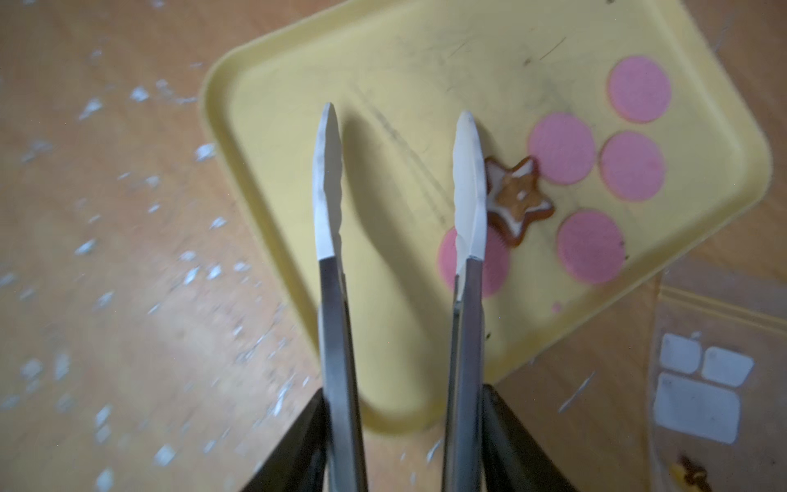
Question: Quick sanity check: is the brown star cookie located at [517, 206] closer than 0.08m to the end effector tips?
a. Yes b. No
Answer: b

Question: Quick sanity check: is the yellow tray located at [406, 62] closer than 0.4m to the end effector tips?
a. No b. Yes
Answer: b

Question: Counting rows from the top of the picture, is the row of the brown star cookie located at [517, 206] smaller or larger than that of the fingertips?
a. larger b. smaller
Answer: b

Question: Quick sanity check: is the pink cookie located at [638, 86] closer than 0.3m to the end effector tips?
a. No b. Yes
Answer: b

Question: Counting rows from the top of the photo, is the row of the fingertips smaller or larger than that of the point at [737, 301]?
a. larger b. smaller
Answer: a

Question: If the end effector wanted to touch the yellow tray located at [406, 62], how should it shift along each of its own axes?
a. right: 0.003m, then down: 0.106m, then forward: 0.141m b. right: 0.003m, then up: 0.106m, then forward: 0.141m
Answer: b

